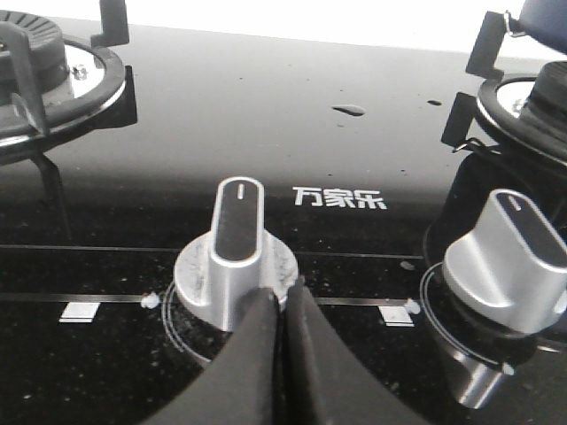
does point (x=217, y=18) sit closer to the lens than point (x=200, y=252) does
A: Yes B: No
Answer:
B: No
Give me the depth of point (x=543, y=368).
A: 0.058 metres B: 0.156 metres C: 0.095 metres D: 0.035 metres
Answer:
B: 0.156 metres
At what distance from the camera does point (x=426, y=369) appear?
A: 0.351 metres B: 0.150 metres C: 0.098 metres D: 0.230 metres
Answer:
B: 0.150 metres
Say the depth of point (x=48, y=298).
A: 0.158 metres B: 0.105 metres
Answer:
A: 0.158 metres
